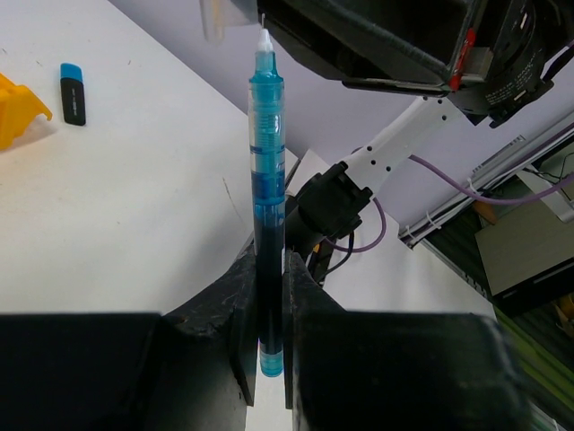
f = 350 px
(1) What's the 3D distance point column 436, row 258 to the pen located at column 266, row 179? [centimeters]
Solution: Approximately 83.3 centimeters
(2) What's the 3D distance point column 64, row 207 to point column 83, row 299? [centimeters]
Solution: Approximately 10.7 centimeters
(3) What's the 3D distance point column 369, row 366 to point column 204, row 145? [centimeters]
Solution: Approximately 57.9 centimeters
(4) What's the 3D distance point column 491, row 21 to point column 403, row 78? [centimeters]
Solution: Approximately 4.0 centimeters
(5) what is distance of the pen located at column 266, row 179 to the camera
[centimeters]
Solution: Approximately 9.8 centimeters
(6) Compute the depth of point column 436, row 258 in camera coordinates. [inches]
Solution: Approximately 33.1 inches
